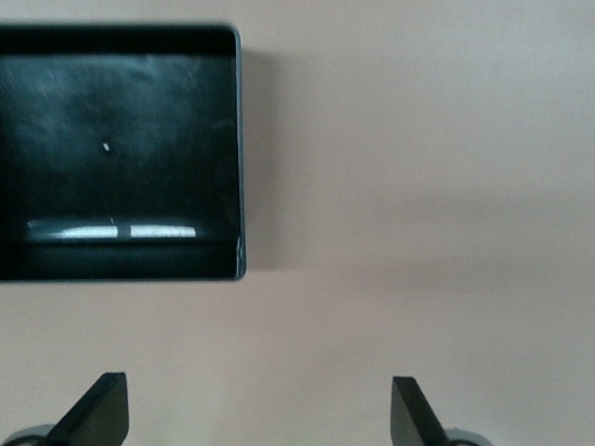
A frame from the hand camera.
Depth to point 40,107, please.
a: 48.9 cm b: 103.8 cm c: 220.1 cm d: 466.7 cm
a
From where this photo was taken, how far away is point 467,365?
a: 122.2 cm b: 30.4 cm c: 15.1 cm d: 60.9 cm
d
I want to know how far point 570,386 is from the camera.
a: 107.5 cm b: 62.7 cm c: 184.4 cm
b
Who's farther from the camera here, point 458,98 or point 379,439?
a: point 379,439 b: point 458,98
a
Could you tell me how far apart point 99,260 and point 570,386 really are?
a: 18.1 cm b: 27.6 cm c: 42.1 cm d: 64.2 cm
d
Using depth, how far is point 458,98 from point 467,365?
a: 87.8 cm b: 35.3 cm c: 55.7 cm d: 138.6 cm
b
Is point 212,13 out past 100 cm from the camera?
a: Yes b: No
b
